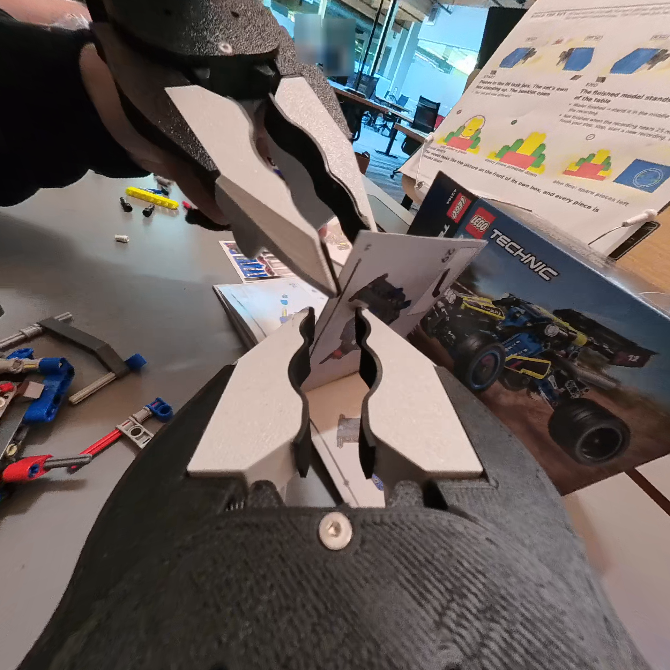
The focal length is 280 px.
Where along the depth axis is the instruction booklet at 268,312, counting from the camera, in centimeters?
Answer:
26.2 centimeters
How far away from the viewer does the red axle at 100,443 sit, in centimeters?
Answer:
14.4 centimeters
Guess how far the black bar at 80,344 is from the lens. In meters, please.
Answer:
0.180 meters
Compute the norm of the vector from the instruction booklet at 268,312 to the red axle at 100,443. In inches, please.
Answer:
6.0 inches
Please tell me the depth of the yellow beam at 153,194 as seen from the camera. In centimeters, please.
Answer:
33.0 centimeters
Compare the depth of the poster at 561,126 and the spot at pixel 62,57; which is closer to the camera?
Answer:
the spot at pixel 62,57
